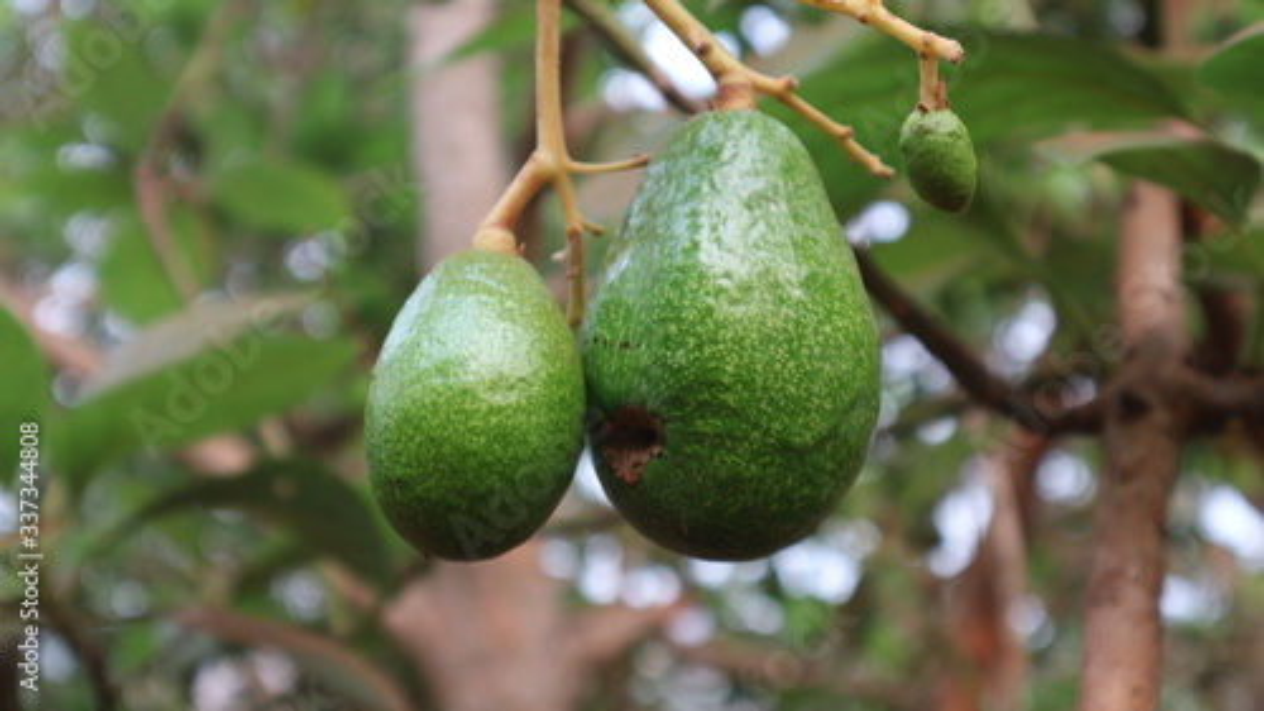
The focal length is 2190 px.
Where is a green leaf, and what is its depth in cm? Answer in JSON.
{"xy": [195, 398], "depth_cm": 85.3}
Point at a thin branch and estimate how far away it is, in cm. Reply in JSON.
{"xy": [972, 363], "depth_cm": 73.6}
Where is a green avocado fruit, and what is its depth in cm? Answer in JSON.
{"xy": [731, 345], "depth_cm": 56.7}
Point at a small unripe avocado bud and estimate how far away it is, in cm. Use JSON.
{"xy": [939, 158], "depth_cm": 55.5}
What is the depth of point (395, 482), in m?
0.57
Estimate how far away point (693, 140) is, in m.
0.60
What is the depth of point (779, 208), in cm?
58.9
